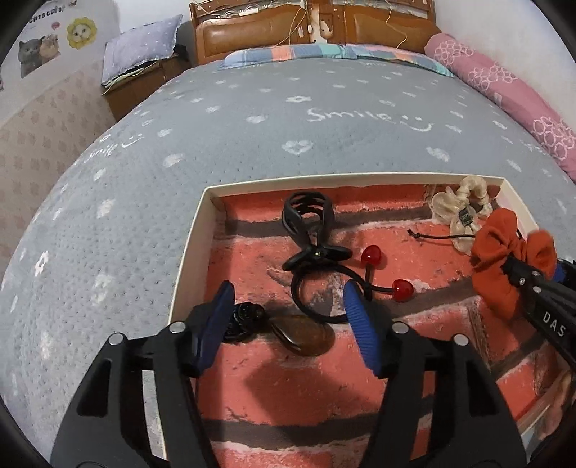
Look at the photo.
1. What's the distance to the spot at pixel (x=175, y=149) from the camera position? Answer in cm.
31.7 cm or so.
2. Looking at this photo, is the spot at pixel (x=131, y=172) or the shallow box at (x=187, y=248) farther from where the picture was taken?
Looks like the spot at pixel (x=131, y=172).
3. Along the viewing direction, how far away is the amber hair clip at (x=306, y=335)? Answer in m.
Maybe 0.122 m.
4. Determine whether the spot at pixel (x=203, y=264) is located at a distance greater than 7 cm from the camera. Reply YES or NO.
YES
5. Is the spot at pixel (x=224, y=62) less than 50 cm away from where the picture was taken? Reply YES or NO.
NO
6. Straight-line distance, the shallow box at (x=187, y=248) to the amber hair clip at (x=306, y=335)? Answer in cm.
About 9.5 cm, straight-line.
